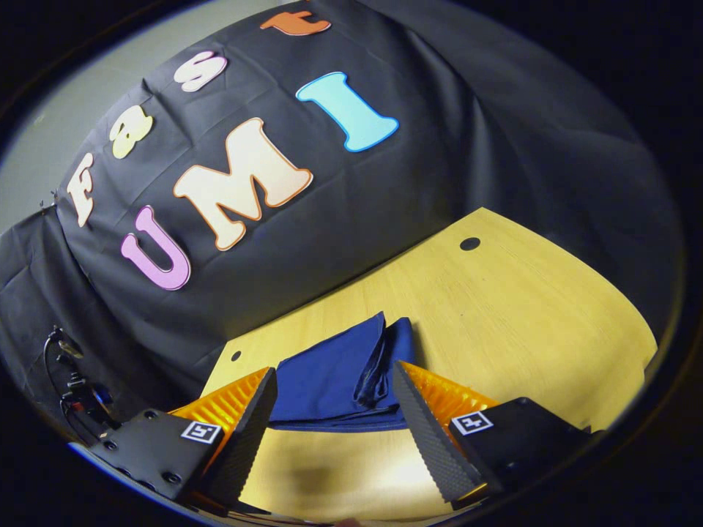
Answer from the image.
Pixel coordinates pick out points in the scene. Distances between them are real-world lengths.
The segment joining the spot at [491, 119] and the spot at [165, 230] has a length of 43.4 inches.
From where the picture was taken, the spot at [219, 303] is about 26.8 inches away.
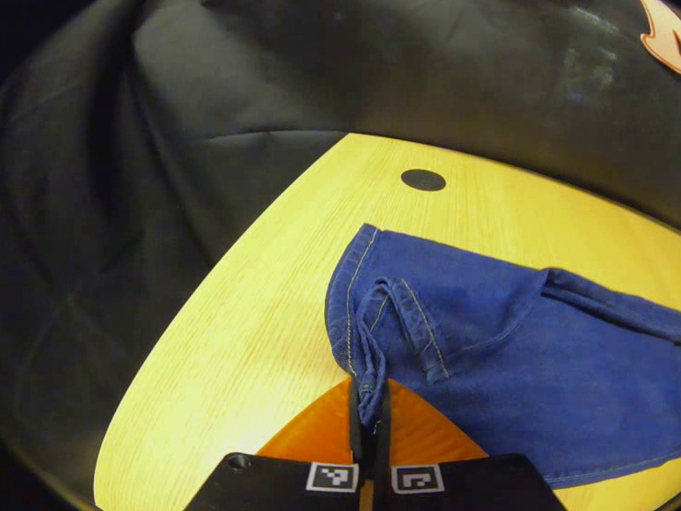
The segment joining the spot at [299, 464] and the spot at [445, 474] has a length of 1.7 inches.
From where the picture was taken, the spot at [448, 454] is about 2.8 inches away.
